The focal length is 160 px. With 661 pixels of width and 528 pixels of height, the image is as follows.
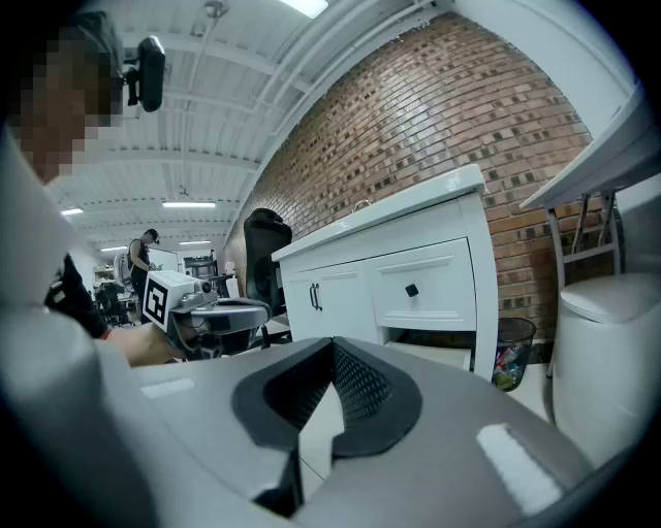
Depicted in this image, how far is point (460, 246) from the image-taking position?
293mm

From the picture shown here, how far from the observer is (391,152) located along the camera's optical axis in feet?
2.665

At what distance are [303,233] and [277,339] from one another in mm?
1056

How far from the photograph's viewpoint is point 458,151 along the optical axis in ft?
1.797

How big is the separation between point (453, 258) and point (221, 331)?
0.457 meters

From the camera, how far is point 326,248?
624 millimetres

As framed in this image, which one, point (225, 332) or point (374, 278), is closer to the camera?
point (225, 332)

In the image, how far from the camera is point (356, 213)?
459mm

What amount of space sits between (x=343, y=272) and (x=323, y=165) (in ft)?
3.784

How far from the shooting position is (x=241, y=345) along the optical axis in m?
0.214

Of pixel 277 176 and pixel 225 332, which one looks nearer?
pixel 225 332

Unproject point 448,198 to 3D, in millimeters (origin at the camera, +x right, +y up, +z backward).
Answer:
(267, 146, -293)

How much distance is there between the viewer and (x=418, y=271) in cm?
37.2

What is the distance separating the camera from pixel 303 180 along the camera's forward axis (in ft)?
4.968

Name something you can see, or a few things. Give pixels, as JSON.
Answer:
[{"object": "bin", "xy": [513, 352]}]

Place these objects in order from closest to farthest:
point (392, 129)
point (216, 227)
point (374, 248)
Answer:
point (374, 248)
point (392, 129)
point (216, 227)

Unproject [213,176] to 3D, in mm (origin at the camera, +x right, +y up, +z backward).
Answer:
(-2592, 1877, -2669)

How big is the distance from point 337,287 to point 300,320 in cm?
39.6
